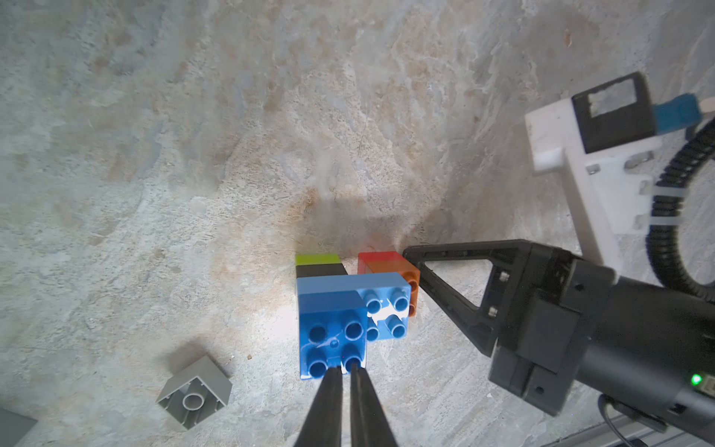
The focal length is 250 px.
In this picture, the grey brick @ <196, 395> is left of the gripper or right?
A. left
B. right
A

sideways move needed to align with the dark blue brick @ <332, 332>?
0.7 centimetres to the left.

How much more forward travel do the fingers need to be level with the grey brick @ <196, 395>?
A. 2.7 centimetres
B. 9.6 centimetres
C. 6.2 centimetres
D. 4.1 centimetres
D

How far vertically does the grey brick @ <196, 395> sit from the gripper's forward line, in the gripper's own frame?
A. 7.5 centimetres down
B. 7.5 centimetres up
A

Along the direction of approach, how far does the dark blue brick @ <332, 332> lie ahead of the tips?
2.2 centimetres.

